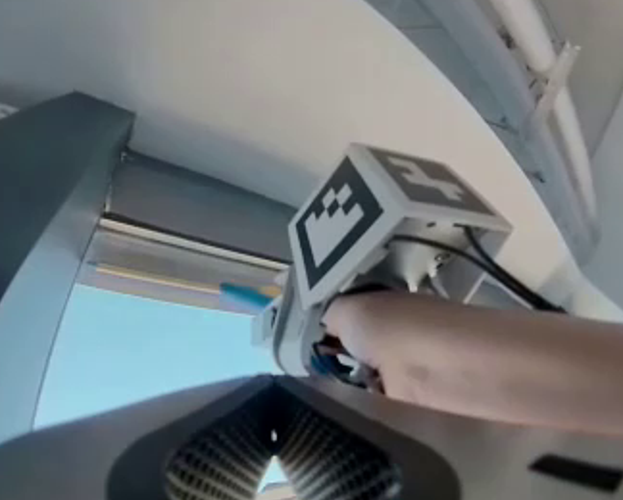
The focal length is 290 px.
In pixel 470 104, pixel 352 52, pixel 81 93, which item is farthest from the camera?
pixel 470 104

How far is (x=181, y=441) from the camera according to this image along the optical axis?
6.3 cm

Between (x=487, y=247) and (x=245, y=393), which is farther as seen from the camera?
(x=487, y=247)

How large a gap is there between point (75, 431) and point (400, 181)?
13.9cm

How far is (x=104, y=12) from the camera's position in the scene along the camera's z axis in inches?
7.58

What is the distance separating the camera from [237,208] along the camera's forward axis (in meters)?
0.371

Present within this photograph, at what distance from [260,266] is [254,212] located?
7.6cm

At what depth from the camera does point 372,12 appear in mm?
299

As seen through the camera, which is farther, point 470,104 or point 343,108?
point 470,104

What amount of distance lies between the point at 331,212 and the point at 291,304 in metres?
0.053

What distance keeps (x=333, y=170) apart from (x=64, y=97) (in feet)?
0.866

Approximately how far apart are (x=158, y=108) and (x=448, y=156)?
471 millimetres

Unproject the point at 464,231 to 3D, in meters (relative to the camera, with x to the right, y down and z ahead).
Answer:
(0.068, -0.007, 0.123)

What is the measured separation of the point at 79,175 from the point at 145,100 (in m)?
0.187

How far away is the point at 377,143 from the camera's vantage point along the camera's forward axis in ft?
1.373

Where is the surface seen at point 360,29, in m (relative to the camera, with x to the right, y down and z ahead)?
(0.068, -0.272, 0.308)

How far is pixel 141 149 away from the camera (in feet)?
0.972

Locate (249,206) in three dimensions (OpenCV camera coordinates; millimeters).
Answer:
(-84, -58, 382)

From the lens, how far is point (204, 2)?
22.9 cm

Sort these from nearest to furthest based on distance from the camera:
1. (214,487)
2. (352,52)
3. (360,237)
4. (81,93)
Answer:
(214,487), (360,237), (81,93), (352,52)

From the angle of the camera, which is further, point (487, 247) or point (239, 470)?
point (487, 247)

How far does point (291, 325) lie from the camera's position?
0.147 meters

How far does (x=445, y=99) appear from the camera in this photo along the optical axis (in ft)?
1.367
